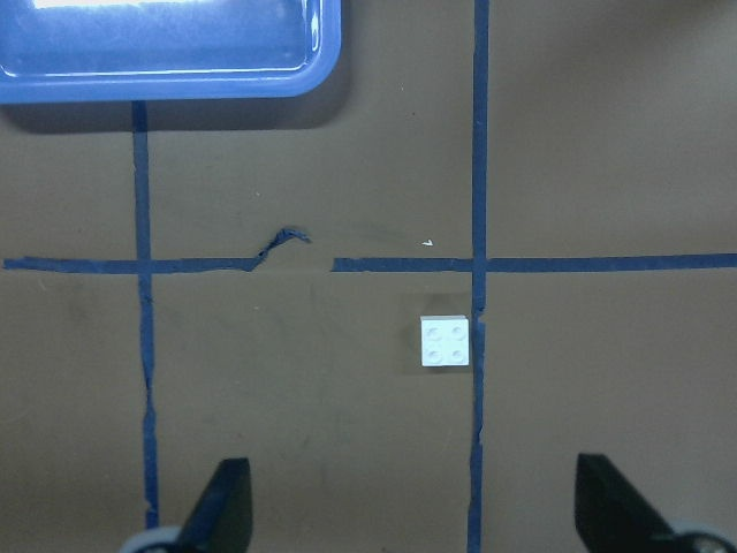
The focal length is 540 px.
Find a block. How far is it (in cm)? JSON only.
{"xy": [443, 331], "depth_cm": 36.2}
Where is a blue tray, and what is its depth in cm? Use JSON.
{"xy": [67, 51], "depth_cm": 36.9}
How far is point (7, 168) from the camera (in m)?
0.375
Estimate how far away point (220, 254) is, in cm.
37.9
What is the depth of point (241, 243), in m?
0.379
